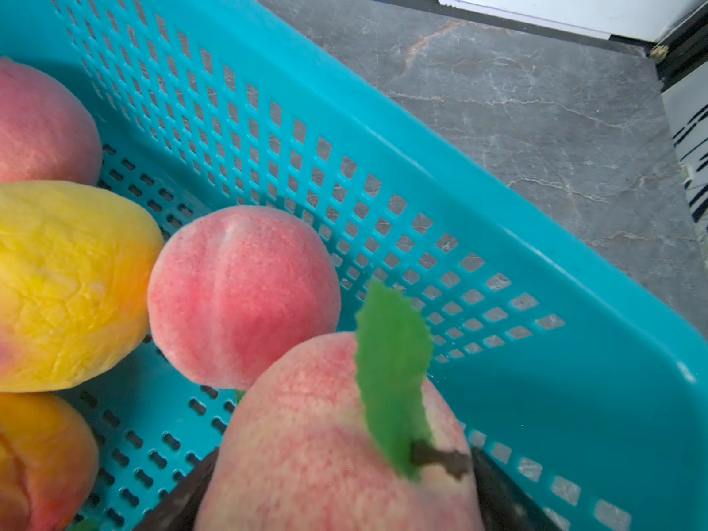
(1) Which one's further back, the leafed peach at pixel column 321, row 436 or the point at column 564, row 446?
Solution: point at column 564, row 446
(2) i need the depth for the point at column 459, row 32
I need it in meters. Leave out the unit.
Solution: 0.255
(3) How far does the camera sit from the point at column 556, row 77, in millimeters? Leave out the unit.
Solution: 259
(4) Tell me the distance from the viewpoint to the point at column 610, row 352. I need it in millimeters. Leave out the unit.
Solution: 93
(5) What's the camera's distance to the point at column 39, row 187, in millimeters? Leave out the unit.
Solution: 104
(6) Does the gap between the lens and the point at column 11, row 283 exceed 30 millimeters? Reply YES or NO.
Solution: YES
